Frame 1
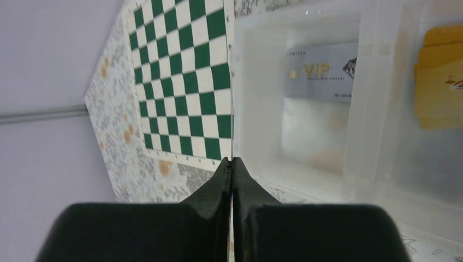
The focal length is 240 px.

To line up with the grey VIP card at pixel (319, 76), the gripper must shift right.
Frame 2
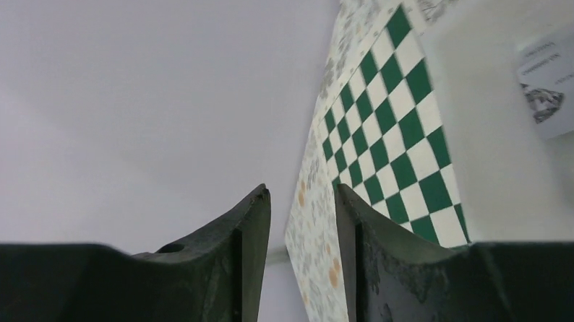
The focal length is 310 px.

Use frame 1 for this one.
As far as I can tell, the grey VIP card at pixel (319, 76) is 24.1 centimetres from the camera.
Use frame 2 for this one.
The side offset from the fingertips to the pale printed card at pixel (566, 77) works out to 16.6 centimetres to the right.
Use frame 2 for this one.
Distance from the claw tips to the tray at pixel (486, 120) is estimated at 13.2 centimetres.
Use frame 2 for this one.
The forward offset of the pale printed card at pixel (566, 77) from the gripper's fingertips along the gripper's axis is 8.0 centimetres.
